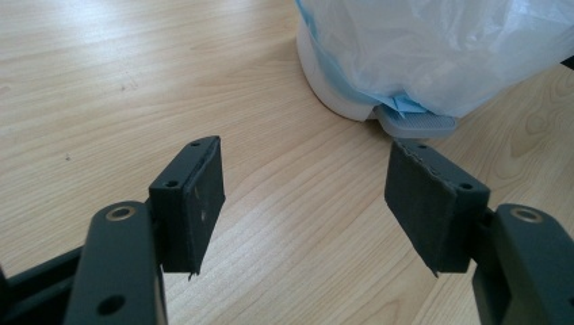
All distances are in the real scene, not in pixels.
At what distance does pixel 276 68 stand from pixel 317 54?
0.067 meters

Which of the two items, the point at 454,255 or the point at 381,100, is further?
the point at 381,100

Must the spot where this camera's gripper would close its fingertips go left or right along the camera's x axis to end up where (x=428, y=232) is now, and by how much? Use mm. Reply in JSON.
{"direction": "right", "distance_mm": 37}

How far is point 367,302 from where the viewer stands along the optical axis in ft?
0.591

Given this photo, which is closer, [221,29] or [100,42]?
[100,42]

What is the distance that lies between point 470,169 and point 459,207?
0.764ft

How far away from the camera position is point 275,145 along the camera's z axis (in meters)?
0.245

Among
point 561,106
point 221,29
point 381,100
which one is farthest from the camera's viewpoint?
point 561,106

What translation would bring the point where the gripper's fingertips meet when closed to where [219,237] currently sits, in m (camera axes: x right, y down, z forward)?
(-0.048, 0.053, 0.081)

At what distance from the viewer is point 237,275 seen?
17.6 centimetres

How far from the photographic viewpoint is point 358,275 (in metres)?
0.190

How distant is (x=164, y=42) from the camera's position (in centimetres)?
30.1

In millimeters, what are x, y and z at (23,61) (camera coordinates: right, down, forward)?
(-224, -86, 248)

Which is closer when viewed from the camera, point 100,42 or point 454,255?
point 454,255

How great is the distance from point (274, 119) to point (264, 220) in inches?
3.89

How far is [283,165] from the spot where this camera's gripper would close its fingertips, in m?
0.126

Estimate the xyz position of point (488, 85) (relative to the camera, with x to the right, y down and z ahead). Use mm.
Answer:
(138, -53, 200)

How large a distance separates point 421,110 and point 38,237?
0.285 meters

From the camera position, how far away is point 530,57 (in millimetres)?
173

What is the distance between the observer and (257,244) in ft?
0.624

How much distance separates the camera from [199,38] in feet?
1.039

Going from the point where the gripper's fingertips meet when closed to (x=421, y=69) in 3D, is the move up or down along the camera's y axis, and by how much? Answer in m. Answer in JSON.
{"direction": "up", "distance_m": 0.060}

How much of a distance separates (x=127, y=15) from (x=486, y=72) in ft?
1.127

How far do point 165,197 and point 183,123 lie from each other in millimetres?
180

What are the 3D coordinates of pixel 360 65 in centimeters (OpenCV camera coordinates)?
(5.4, -7.1, 21.6)

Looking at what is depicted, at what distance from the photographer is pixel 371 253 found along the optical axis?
201mm

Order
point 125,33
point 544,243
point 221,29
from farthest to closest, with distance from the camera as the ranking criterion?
point 221,29 > point 125,33 > point 544,243
